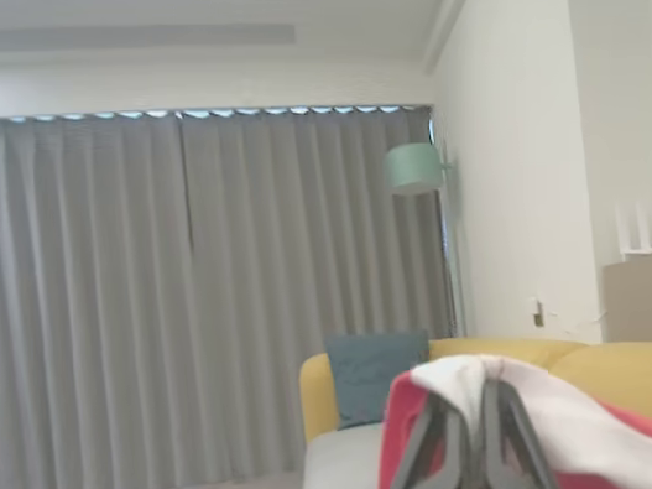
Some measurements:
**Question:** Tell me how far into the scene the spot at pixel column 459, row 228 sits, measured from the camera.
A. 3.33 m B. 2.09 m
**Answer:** A

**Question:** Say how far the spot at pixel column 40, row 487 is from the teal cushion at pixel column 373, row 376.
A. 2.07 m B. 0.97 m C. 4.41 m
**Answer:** A

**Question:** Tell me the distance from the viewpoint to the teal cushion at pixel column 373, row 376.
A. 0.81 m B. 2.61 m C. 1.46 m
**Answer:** B

